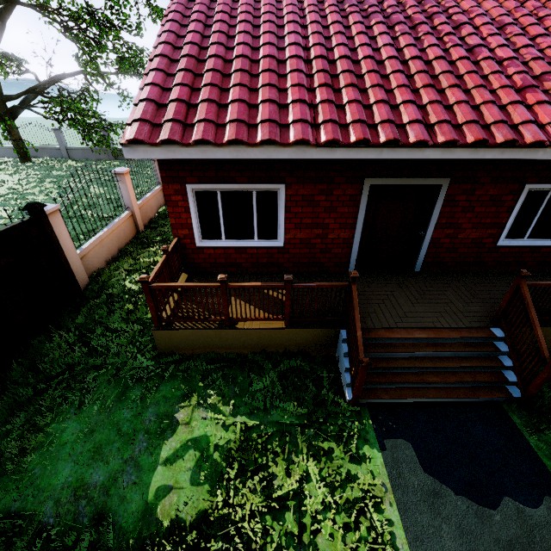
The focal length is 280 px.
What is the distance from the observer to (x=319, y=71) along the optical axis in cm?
548

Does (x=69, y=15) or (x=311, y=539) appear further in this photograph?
(x=69, y=15)

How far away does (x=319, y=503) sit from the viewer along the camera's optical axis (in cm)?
358

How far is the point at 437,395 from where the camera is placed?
4680mm

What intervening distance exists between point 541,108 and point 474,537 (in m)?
6.91

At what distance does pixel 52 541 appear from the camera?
328cm

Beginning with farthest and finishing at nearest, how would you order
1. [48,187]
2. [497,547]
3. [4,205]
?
[48,187], [4,205], [497,547]

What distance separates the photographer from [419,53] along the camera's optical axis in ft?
19.0

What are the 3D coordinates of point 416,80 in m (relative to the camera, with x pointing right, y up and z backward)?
(2.78, 3.85, -5.45)

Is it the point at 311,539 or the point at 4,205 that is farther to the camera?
the point at 4,205

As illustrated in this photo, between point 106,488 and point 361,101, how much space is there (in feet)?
23.8

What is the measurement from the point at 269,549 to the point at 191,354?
10.5 ft

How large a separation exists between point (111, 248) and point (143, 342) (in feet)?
13.9

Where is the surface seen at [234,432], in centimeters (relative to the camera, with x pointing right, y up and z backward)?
(-63, -241, -422)

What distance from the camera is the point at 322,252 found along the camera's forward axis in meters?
6.52

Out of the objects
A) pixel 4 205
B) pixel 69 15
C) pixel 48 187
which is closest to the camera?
pixel 4 205

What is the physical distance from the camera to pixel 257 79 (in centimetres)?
546

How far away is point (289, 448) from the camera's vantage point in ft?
13.4

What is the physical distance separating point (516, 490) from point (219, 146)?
6653 mm

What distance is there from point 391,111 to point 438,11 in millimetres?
4049

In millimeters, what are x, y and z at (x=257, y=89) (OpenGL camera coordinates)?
(-341, 3583, -5320)

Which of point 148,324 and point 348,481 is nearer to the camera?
point 348,481

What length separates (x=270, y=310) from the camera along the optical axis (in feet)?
18.2
